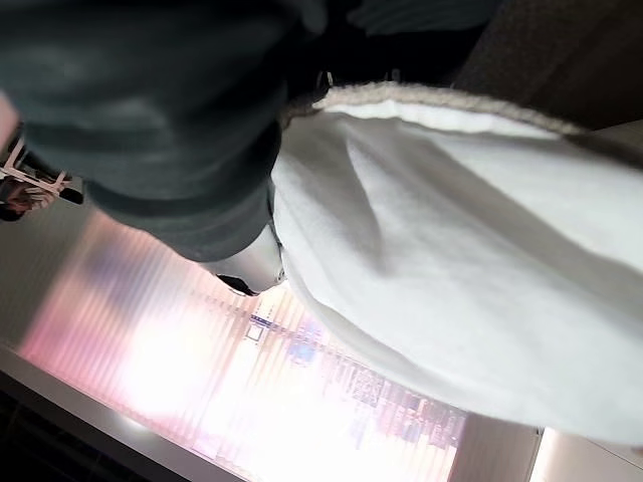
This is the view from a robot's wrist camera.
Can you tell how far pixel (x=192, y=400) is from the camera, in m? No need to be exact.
The camera is 1.55 meters from pixel (x=192, y=400).
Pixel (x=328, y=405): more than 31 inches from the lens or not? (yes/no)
Yes.
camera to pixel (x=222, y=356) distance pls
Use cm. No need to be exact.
I'd estimate 159 centimeters.
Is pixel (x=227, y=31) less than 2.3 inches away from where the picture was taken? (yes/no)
No.
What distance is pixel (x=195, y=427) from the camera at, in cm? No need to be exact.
Its depth is about 151 centimeters.
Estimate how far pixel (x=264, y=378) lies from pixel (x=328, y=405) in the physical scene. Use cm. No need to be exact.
Approximately 33 centimeters.
